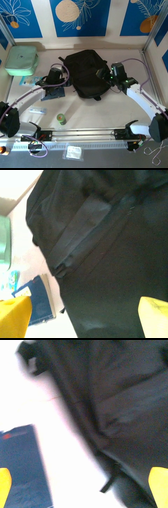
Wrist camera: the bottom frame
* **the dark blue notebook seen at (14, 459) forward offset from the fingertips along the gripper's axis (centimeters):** 8
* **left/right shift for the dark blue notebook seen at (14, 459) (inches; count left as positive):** 3
